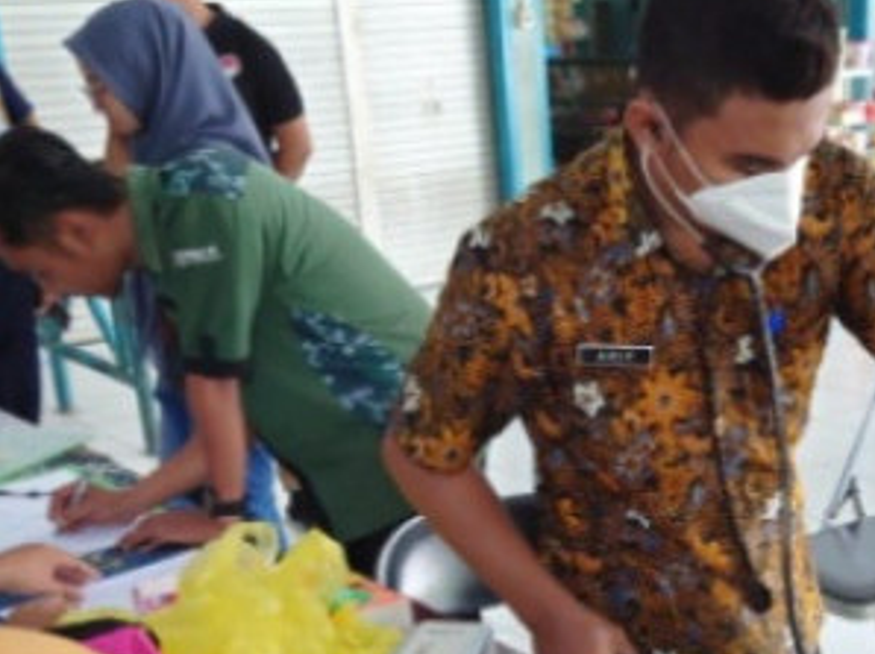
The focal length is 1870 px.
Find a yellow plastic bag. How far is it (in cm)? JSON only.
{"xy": [268, 629], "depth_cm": 176.1}
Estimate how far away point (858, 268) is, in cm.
173.3
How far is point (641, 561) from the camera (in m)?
1.81
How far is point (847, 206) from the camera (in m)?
1.72
